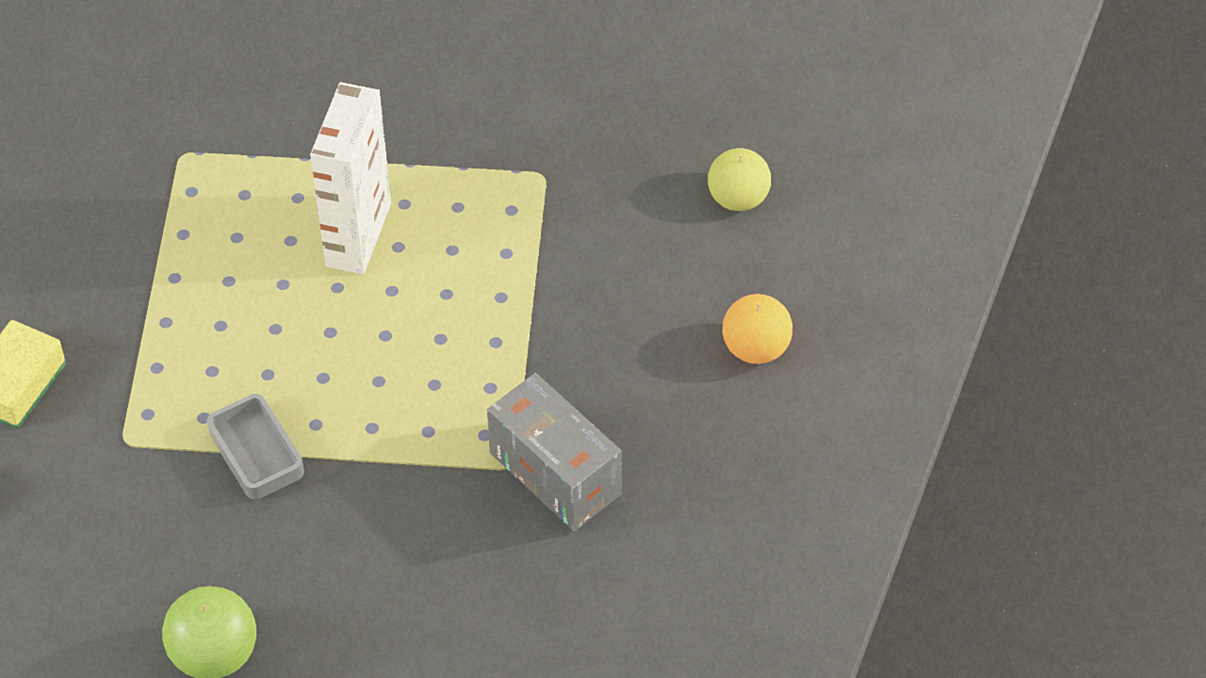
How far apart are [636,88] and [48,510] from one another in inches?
29.45

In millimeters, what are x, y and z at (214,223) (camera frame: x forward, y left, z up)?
(2974, 386, 115)

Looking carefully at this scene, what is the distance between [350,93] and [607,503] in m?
0.459

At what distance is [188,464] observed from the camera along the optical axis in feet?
9.234

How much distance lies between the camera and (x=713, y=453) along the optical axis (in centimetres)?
281.9

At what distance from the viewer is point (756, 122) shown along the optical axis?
9.999ft

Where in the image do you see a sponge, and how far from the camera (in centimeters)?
(25, 370), 282.8 centimeters

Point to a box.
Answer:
(350,177)

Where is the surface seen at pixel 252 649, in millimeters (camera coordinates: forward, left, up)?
(2662, 312, -276)

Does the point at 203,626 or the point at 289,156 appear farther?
the point at 289,156

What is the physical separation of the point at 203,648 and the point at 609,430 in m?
0.451

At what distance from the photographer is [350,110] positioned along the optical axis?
282.7cm

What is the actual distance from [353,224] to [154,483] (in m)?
0.312

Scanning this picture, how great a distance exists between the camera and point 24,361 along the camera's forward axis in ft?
9.300

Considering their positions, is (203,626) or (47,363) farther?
(47,363)

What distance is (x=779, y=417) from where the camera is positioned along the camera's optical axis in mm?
2841

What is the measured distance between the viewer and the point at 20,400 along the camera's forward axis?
2.818 m

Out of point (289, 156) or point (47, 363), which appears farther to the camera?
point (289, 156)

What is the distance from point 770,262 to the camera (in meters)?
2.946
